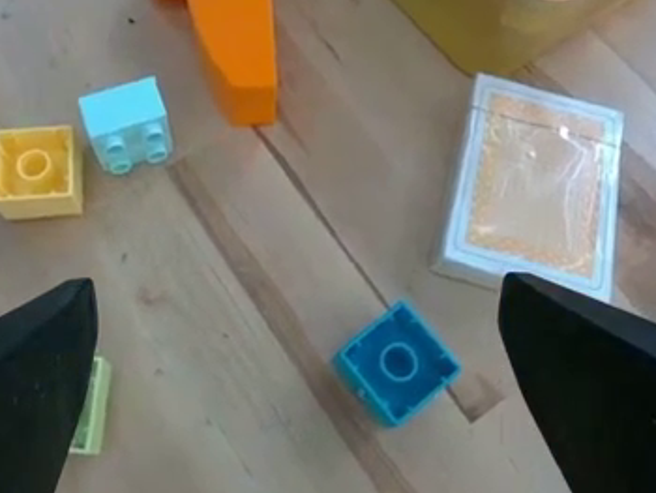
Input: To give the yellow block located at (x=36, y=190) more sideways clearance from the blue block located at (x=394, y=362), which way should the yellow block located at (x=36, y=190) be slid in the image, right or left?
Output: left
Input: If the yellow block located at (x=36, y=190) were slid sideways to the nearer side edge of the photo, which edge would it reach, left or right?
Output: left
